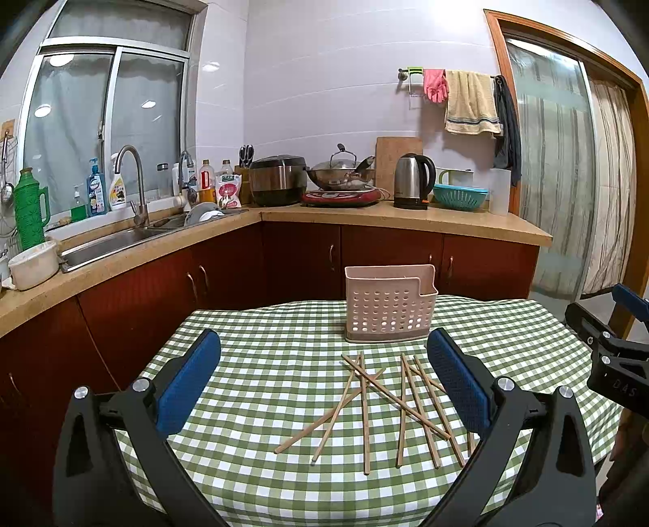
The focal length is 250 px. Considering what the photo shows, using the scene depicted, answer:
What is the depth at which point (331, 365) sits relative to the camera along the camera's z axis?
42.9 cm

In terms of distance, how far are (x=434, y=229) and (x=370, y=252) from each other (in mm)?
241

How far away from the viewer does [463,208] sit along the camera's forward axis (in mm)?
967

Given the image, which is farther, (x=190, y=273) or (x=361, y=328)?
(x=190, y=273)

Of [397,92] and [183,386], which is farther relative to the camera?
[397,92]

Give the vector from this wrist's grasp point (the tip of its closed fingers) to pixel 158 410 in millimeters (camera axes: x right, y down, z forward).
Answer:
(-56, 15, -71)

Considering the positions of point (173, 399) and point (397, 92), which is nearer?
point (173, 399)

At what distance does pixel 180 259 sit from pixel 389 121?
1.211 meters

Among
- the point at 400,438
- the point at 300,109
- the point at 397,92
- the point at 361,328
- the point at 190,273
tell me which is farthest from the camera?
the point at 300,109

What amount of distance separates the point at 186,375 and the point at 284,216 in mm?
919

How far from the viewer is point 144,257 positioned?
53.5 centimetres

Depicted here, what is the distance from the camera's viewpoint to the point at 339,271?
95.4 centimetres

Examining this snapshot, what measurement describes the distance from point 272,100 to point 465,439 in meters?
1.840

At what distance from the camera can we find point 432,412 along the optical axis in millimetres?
303

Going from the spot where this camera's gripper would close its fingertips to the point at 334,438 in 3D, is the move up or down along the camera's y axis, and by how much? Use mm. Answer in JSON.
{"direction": "down", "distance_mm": 207}

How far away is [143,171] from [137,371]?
1.128 meters

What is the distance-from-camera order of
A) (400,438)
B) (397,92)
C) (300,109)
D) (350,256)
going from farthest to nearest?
1. (300,109)
2. (397,92)
3. (350,256)
4. (400,438)

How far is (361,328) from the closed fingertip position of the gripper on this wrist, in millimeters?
369

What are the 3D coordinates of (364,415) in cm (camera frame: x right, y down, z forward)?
(5.8, 22.4, 31.1)

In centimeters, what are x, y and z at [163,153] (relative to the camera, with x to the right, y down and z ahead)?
(-98.3, -66.1, 118.5)

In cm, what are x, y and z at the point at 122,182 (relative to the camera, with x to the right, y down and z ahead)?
(-98.3, -38.7, 87.1)

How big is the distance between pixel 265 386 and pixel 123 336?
44.2 centimetres

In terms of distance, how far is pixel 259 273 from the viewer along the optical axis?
1.056 m

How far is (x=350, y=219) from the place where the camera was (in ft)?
2.818

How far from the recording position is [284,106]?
137.8cm

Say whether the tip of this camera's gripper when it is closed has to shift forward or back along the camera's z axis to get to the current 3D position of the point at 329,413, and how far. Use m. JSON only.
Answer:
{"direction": "forward", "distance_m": 0.190}

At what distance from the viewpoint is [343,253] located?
923 mm
